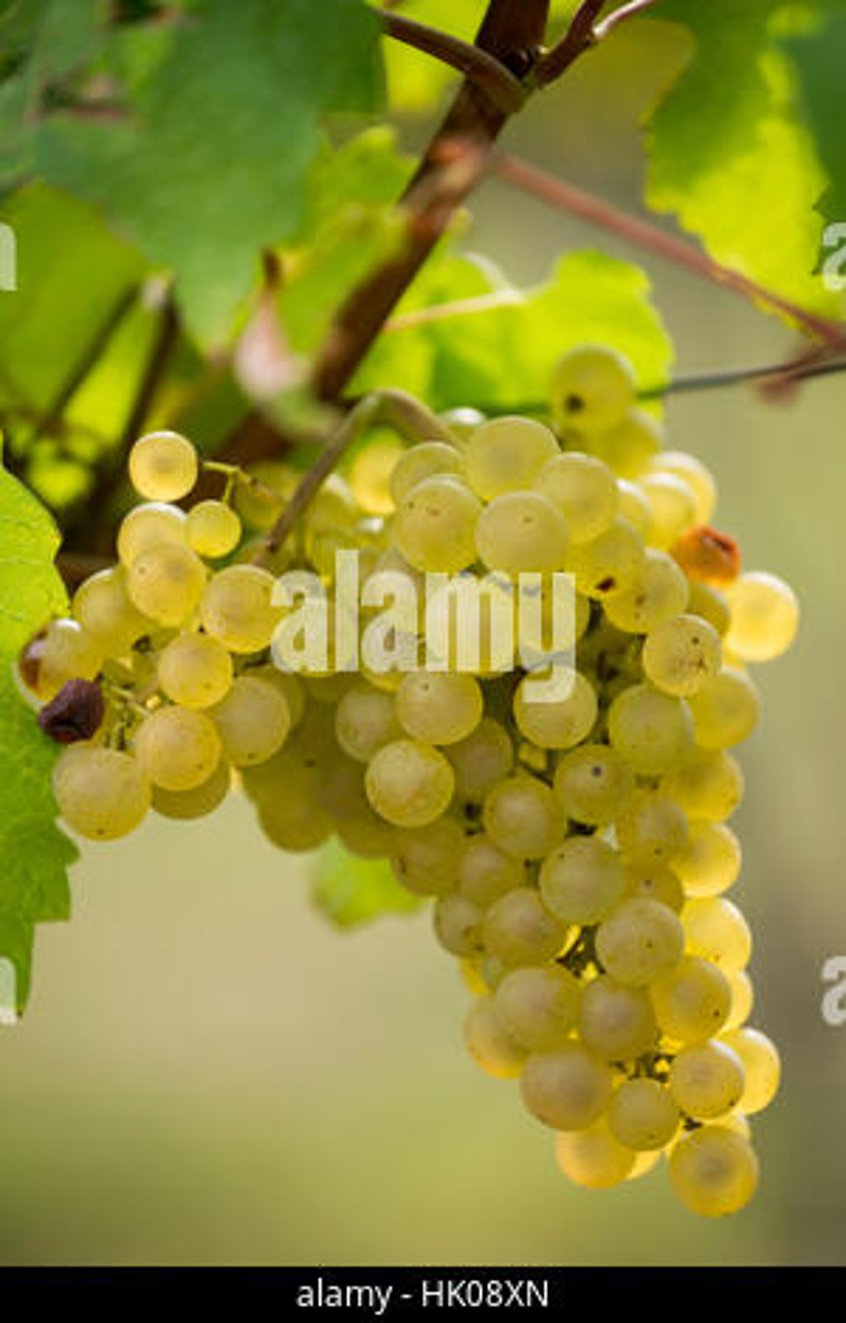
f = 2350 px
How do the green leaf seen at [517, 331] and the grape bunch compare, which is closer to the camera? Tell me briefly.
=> Closer: the grape bunch
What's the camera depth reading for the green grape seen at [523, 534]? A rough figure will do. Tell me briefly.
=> About 34 centimeters from the camera.
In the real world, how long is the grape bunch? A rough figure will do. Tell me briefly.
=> Maybe 13 centimeters.
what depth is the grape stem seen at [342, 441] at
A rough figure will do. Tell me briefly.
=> Estimated at 36 centimeters.
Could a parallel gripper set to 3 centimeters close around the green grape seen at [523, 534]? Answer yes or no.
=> Yes
